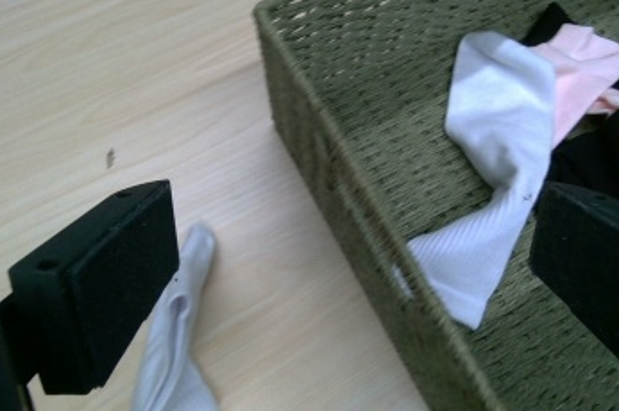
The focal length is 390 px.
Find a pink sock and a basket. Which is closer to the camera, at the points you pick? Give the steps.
Pink sock: pixel (591, 59), depth ≈ 32.8 cm
Basket: pixel (358, 38), depth ≈ 27.2 cm
Compare the depths: 27.2 < 32.8
Closer: basket
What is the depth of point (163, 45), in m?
0.33
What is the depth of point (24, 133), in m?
0.30
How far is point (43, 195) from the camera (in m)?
0.29
